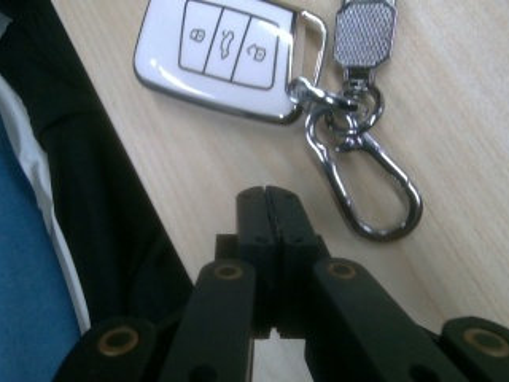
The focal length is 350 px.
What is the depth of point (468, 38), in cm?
10.1
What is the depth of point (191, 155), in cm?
13.4
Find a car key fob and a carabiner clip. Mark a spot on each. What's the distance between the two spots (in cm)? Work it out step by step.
Car key fob: at (193, 34), depth ≈ 11.7 cm
Carabiner clip: at (358, 140), depth ≈ 11.1 cm
Difference in the image plane ≈ 6.5 cm
Depth difference = 11.7 - 11.1 = 0.6 cm
Distance = √(difference in the image plane² + depth difference²) = √(6.5² + 0.6²) = 6.5 cm
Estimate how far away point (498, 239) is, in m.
0.102
